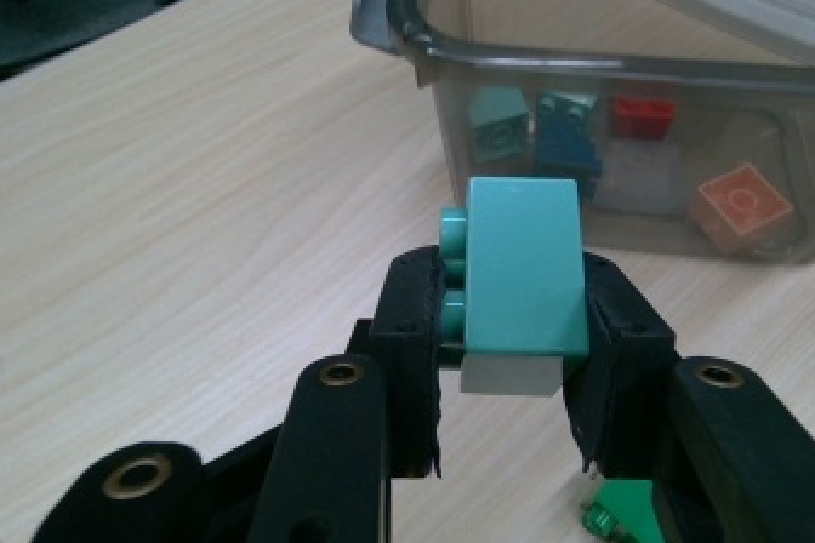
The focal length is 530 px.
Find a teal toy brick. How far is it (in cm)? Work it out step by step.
Pixel: (498, 110)
Opposite edges: (471, 126), (527, 126)
Apparent size = 527 - 471 = 56 px
Real size ≈ 2.2 cm
Distance = focal length × real size / apparent size = 530 × 2.2 / 56 = 20.8 cm
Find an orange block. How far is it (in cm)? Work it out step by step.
Pixel: (741, 212)
Opposite edges: (701, 227), (775, 190)
Apparent size = √((775 - 701)² + (227 - 190)²) = 83 px
Real size ≈ 3.5 cm
Distance = focal length × real size / apparent size = 530 × 3.5 / 83 = 22.3 cm
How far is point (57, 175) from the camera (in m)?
0.32
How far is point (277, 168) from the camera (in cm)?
31.3
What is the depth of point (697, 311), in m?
0.26
